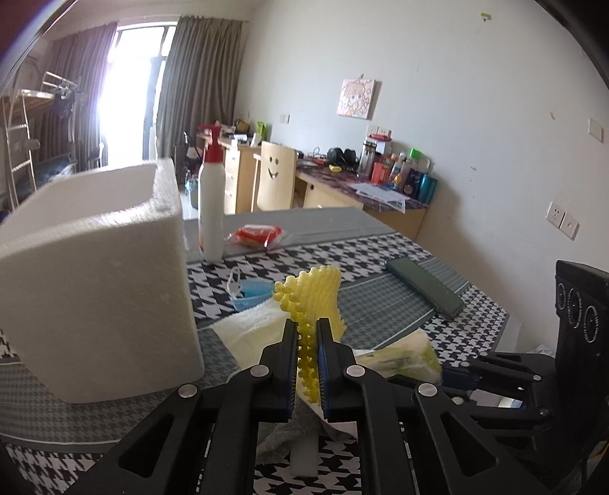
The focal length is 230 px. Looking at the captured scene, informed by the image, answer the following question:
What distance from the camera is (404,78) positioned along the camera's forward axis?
0.97 m

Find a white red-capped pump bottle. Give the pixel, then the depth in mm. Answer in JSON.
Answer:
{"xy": [211, 206], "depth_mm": 289}

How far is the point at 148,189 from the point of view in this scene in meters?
0.20

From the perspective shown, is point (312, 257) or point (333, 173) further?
point (333, 173)

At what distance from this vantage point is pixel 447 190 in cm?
100.7

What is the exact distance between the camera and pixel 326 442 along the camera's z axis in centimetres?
15.7

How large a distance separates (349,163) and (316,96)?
33.63 inches

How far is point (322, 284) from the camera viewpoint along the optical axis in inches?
5.77

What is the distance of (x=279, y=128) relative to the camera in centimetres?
207.6

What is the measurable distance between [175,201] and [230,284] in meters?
0.21

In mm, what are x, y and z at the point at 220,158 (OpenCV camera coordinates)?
(-115, -143, 277)

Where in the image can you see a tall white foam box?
[95,274]

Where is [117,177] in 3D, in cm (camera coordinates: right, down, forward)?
(-19.9, -9.3, 17.3)

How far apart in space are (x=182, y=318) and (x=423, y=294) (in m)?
0.35

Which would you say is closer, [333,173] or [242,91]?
[333,173]

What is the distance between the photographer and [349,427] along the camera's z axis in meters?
0.15

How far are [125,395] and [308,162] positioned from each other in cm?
134.8

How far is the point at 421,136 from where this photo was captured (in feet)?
3.38

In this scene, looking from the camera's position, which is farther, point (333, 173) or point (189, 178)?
point (189, 178)
